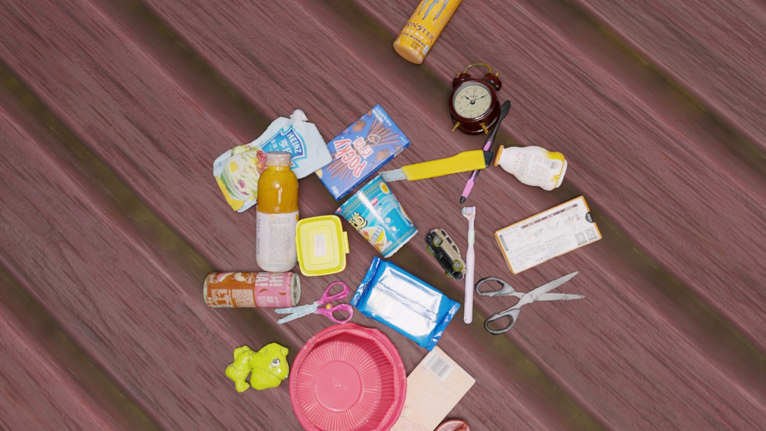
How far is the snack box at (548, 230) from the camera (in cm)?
88.4
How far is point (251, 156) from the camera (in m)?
0.893
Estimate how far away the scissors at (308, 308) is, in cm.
90.5
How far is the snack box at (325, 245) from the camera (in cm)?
88.0
